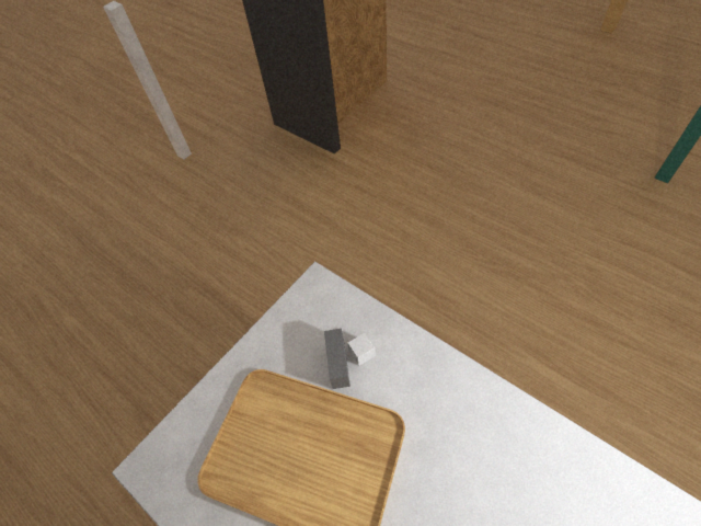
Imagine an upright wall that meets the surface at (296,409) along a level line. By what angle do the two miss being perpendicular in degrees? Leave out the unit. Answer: 0
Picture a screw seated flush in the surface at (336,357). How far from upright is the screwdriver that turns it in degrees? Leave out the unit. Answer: 0
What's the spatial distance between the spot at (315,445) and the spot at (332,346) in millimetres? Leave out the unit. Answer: 169
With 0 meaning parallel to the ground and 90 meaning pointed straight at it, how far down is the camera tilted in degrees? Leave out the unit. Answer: 55
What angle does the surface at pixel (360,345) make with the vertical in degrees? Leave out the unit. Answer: 90
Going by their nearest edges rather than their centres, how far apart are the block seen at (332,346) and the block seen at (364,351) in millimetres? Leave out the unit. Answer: 7
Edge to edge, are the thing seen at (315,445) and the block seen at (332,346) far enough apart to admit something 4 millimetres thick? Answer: Yes
